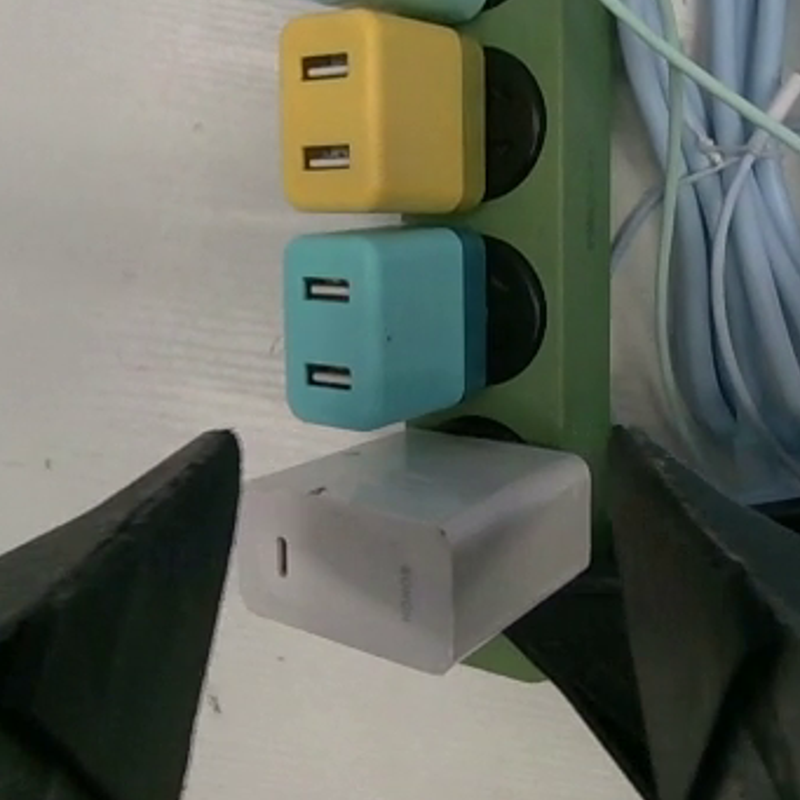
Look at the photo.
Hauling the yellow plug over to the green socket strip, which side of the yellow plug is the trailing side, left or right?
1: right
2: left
2: left
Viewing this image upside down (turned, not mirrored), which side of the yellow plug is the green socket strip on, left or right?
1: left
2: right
1: left
